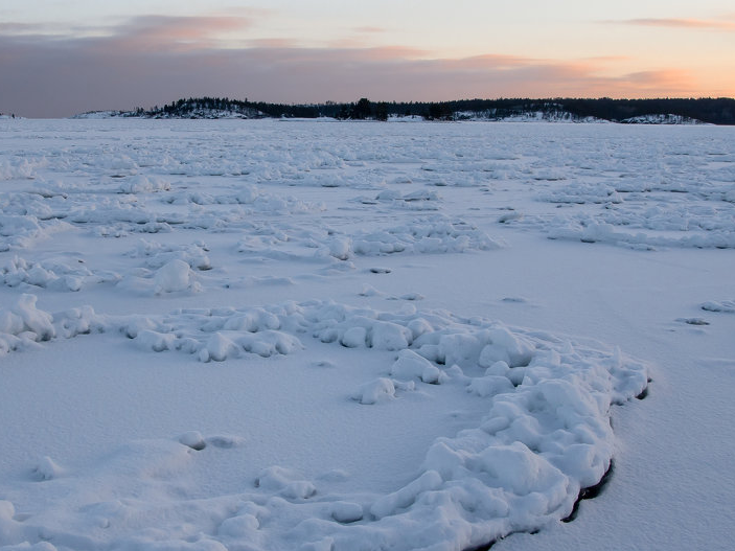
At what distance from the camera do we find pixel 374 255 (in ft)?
20.8

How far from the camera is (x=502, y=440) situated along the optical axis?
2.62 m

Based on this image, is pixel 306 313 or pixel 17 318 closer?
pixel 17 318

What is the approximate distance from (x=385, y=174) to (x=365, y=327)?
11206mm

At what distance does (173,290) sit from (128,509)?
2855 millimetres

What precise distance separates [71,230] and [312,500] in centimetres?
599

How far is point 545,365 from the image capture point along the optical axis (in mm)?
3406

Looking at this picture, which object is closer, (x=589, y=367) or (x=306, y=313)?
(x=589, y=367)

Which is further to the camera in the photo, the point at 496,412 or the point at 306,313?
the point at 306,313

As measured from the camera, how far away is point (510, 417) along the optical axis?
2.81 metres

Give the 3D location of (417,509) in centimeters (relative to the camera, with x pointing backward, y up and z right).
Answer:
(-214, -71, 15)

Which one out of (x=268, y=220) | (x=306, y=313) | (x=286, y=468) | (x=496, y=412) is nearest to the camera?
(x=286, y=468)

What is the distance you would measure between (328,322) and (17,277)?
7.96 ft

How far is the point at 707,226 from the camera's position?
26.8 feet

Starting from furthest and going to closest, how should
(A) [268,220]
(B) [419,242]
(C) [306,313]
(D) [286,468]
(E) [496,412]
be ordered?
(A) [268,220]
(B) [419,242]
(C) [306,313]
(E) [496,412]
(D) [286,468]

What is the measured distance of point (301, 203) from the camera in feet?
30.5

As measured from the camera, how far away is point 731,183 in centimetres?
1350

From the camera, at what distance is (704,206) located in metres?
10.0

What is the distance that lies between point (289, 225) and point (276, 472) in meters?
5.70

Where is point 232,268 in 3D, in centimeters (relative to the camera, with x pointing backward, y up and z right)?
(-564, 6, -110)

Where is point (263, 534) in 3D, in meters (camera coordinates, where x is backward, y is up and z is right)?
(-1.99, -0.75, -0.30)

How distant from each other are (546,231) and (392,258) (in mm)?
2353

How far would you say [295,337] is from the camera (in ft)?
12.5
